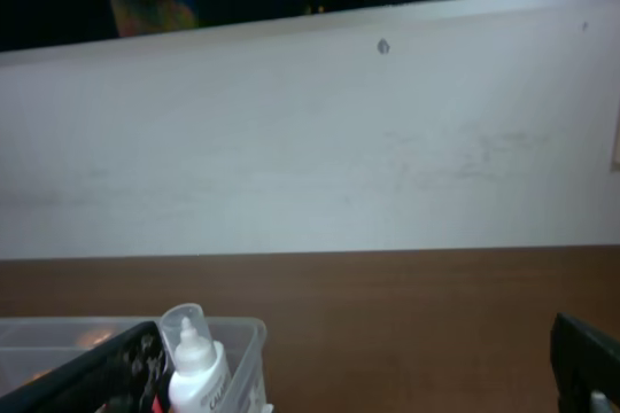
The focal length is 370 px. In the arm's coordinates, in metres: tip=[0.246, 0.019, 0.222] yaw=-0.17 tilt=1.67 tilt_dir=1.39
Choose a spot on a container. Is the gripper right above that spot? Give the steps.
Container: pixel (28, 345)
Going straight down, the gripper lands: below the image
Error right in the image ≈ -0.329 m
Error up in the image ≈ 0.222 m
Image right, in the arm's axes = (cos(yaw), sin(yaw)) = (cos(-0.17), sin(-0.17)) = (0.986, -0.169)
Image up, in the arm's axes = (-sin(yaw), cos(yaw)) = (0.169, 0.986)
Move = error right × image right + error up × image up = -0.329 × (0.986, -0.169) + 0.222 × (0.169, 0.986) = (-0.287, 0.274) m
New position = tip + move = (0.246, 0.019) + (-0.287, 0.274) = (-0.041, 0.293) m
Distance to move = √((-0.287)² + 0.274²) = 0.397 m
Lined up (within 0.02 m)? 0.397 ≥ 0.02, so no
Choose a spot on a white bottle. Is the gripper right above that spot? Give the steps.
White bottle: pixel (201, 378)
Going straight down, the gripper lands: below the image
Error right in the image ≈ -0.115 m
Error up in the image ≈ 0.136 m
Image right, in the arm's axes = (cos(yaw), sin(yaw)) = (cos(-0.17), sin(-0.17)) = (0.986, -0.169)
Image up, in the arm's axes = (-sin(yaw), cos(yaw)) = (0.169, 0.986)
Move = error right × image right + error up × image up = -0.115 × (0.986, -0.169) + 0.136 × (0.169, 0.986) = (-0.090, 0.154) m
New position = tip + move = (0.246, 0.019) + (-0.090, 0.154) = (0.156, 0.173) m
Distance to move = √((-0.090)² + 0.154²) = 0.178 m
Lined up (within 0.02 m)? 0.178 ≥ 0.02, so no
